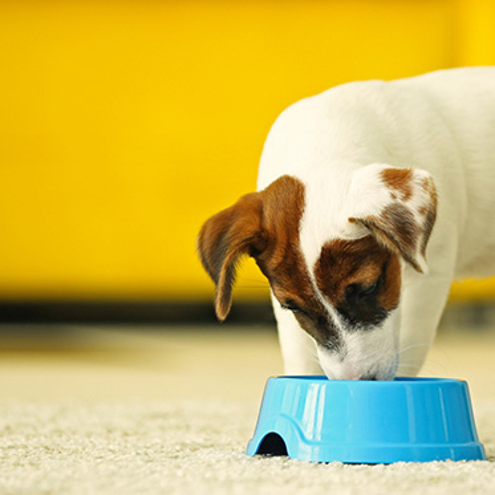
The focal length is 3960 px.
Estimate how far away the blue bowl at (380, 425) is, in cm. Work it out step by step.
Edge pixels: (246, 446), (485, 451)
Real size: about 14.8 cm
Size in the image = sqrt((485 - 246)^2 + (451 - 446)^2) = 239 px
Distance = focal length * real size / size in the image = 3960 * 14.8 / 239 = 245.2 cm
